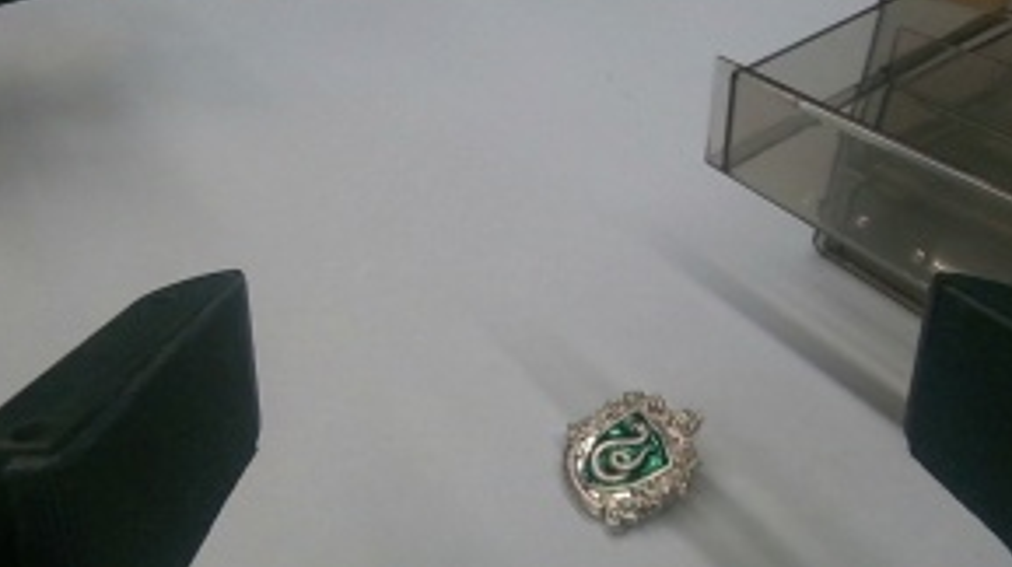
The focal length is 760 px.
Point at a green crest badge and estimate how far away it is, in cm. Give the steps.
Location: (628, 453)
Endpoints: (577, 491), (700, 417)
Apparent span = √((700 - 577)² + (491 - 417)²) = 144 px
Physical span ≈ 3.8 cm
Distance = focal length × physical span / apparent span = 760 × 3.8 / 144 = 20.1 cm
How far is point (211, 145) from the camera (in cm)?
34.9
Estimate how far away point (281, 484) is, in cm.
20.8
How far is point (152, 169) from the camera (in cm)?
33.6
